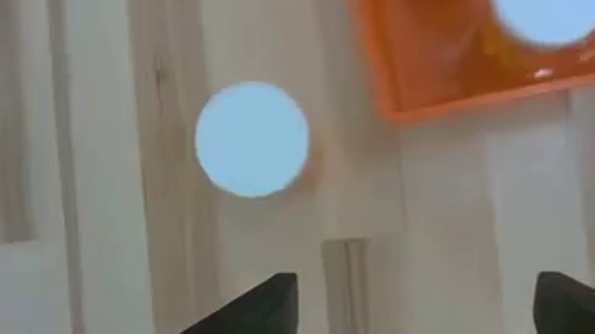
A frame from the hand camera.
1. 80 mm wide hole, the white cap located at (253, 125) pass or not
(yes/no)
yes
